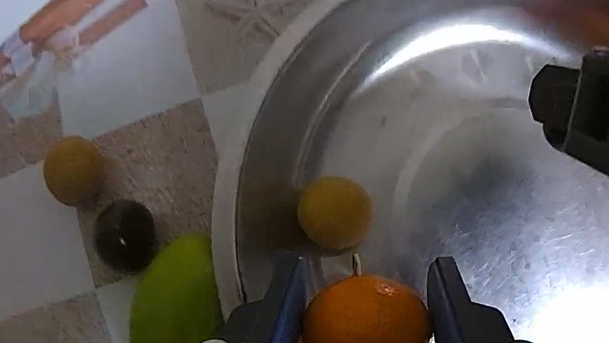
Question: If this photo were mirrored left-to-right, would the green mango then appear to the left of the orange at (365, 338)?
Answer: no

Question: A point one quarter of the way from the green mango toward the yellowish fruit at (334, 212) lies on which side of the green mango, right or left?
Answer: right

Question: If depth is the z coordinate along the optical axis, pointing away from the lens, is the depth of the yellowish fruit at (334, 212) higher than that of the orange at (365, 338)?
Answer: yes

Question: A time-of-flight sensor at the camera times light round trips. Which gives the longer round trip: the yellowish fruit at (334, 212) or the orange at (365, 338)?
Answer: the yellowish fruit

